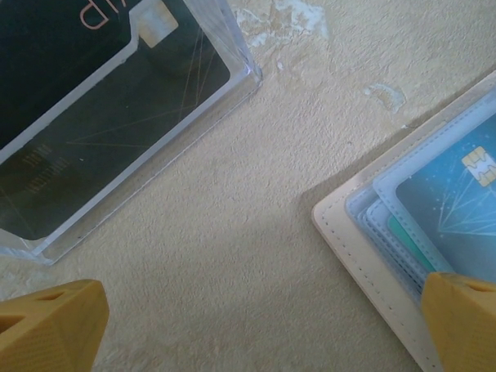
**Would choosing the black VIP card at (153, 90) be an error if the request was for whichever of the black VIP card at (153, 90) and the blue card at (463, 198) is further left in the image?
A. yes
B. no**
B

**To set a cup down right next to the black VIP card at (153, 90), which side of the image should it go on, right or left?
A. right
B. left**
B

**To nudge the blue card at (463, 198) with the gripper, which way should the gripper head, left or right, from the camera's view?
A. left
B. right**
B

